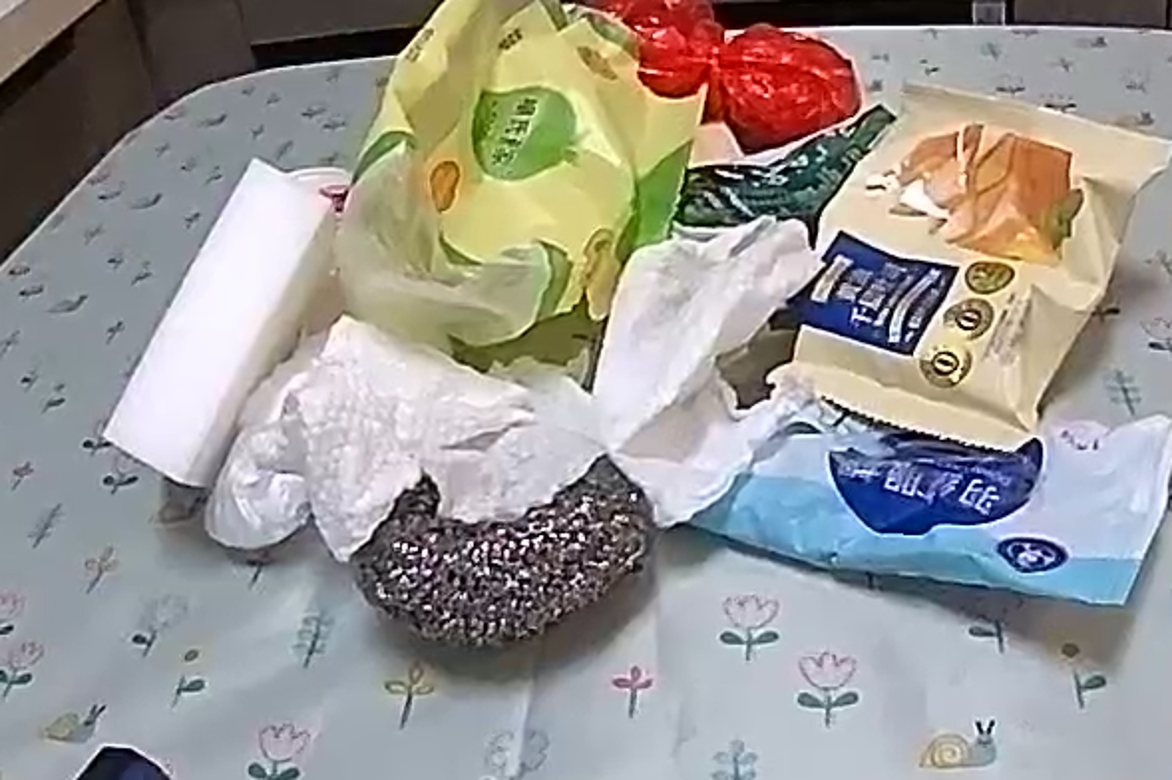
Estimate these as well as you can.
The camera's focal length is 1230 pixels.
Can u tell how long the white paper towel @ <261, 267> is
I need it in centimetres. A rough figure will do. Roughly 10 centimetres.
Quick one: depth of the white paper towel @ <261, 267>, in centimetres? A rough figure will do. Estimated at 36 centimetres.
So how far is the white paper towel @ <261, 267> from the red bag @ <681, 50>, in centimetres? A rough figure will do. It comes to 25 centimetres.
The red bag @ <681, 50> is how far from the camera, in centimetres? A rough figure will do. Its depth is about 54 centimetres.
